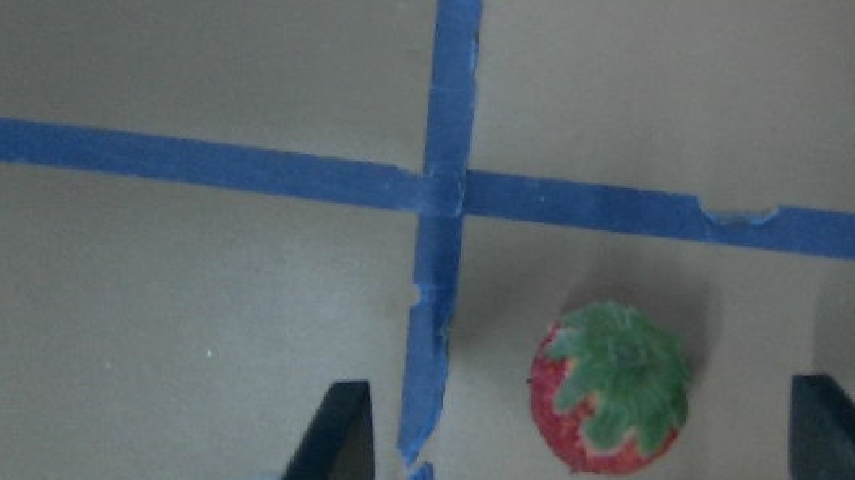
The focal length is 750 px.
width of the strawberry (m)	0.029
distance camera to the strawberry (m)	0.140
